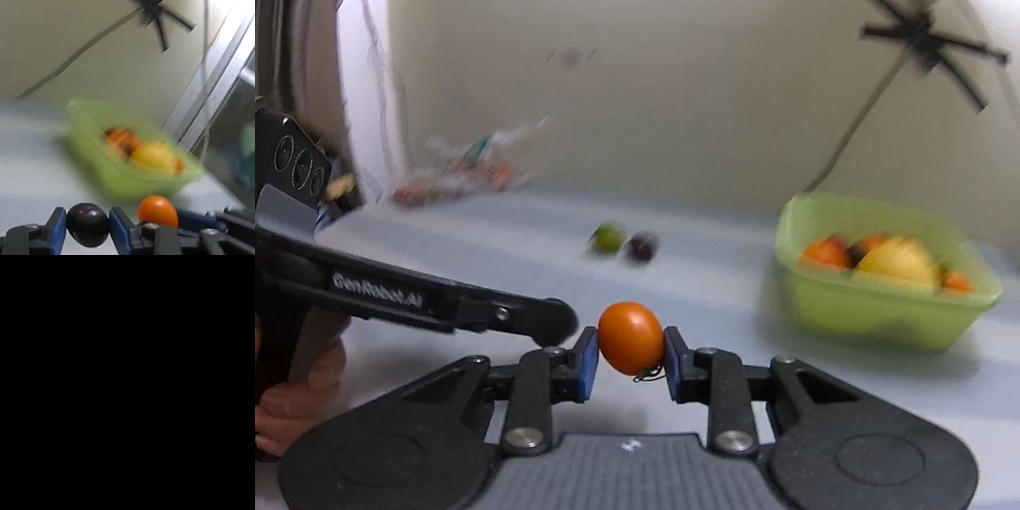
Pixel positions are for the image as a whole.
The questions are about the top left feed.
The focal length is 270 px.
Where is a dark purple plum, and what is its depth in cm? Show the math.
Position in the image: (86, 224)
Edges: (87, 202), (87, 247)
Apparent size = 247 - 202 = 45 px
True size ≈ 2.6 cm
Depth = focal length * true size / apparent size = 270 * 2.6 / 45 = 15.6 cm
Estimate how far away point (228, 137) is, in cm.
64.2
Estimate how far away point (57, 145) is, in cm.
36.3
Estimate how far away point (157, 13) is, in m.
0.478
